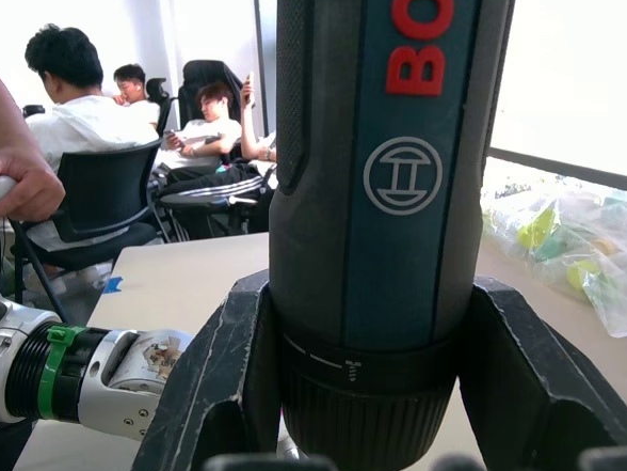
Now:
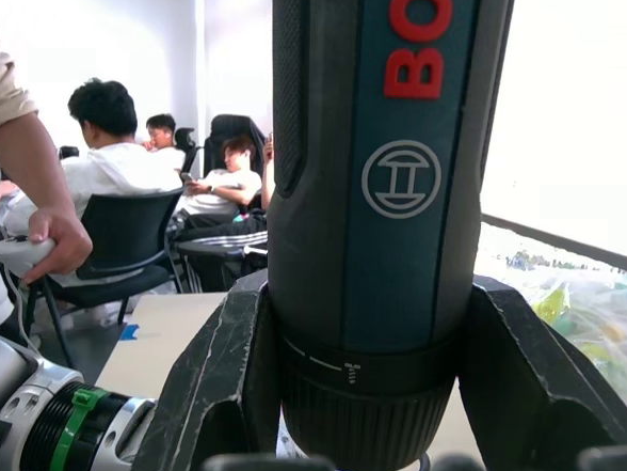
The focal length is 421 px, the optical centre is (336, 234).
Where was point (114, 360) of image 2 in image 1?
[99, 312]
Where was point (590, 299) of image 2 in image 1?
[580, 216]
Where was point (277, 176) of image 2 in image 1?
on the gripper
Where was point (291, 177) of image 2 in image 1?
on the gripper
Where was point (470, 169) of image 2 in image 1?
on the gripper
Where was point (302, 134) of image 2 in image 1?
on the gripper
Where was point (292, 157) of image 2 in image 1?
on the gripper
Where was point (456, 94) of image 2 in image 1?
on the gripper
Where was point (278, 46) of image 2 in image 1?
on the gripper
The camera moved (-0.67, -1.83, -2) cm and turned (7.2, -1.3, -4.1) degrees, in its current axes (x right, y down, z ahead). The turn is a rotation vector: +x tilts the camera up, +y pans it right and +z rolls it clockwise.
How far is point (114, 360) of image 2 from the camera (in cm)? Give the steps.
Same point in image 1: (99, 312)
Lens distortion: small
Corrected for the turn = (99, 312) rotated by (-7.2, 1.3, 4.1) degrees = (98, 350)
Disparity in x = 98 - 114 = -16 px
Pixels from centre = 98 - 336 = -238 px
Depth = (focal length * move right - pixels from centre * move ahead) / disparity = (421 * (-0.67) - (-238) * (-2)) / (-16) = (-282.07 - 476) / (-16) = -758.07 / (-16) = 47.4 cm
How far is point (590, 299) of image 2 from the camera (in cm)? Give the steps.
Same point in image 1: (580, 216)
Lens distortion: small
Corrected for the turn = (580, 216) rotated by (-7.2, 1.3, 4.1) degrees = (593, 287)
Disparity in y = 287 - 299 = -12 px
Pixels from centre = 287 - 234 = 53 px
Depth = (focal length * move down - pixels from centre * move ahead) / disparity = (421 * (-1.83) - 53 * (-2)) / (-12) = (-770.43 - (-106)) / (-12) = -664.43 / (-12) = 55.4 cm
